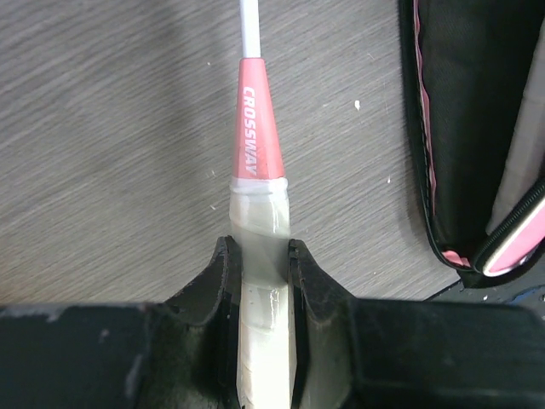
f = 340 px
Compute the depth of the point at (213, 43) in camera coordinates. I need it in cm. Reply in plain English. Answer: The point at (213, 43) has a depth from the camera of 18.1cm.
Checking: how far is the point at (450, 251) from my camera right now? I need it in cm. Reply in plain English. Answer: From the viewpoint of this photo, the point at (450, 251) is 25.2cm away.
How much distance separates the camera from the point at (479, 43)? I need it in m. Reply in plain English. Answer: Looking through the camera, the point at (479, 43) is about 0.209m away.
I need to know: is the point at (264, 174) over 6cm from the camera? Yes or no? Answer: Yes.
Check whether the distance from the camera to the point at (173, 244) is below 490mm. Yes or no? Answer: Yes.
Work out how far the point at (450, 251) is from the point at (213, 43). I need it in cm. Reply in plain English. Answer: The distance from the point at (450, 251) to the point at (213, 43) is 21.9cm.
